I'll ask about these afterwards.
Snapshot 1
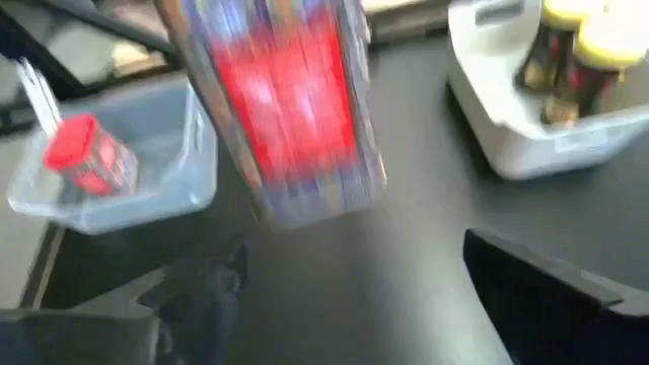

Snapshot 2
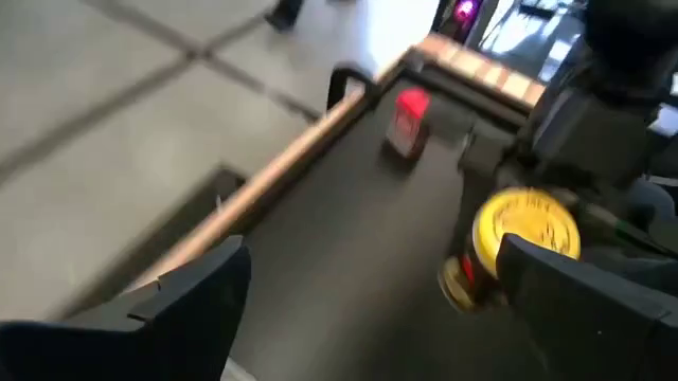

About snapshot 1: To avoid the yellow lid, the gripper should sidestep left.
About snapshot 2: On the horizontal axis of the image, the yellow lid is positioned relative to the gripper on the right.
